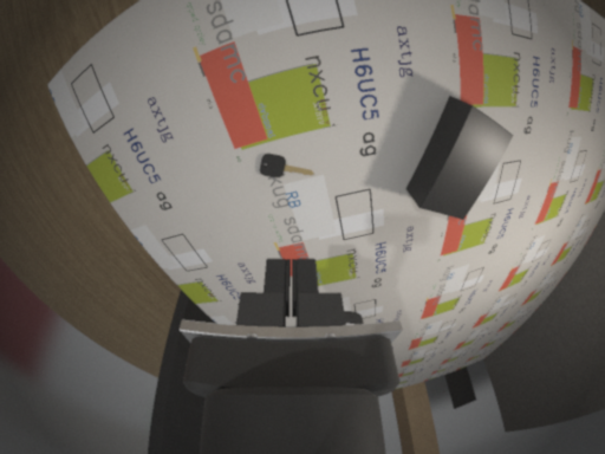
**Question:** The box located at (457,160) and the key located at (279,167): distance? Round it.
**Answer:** 0.17 m

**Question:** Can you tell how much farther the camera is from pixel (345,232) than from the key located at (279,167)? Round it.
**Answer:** 0.06 m

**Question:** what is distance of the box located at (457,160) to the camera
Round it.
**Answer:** 0.18 m

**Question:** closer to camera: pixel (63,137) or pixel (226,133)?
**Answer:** pixel (226,133)

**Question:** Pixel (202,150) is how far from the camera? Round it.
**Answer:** 0.20 m

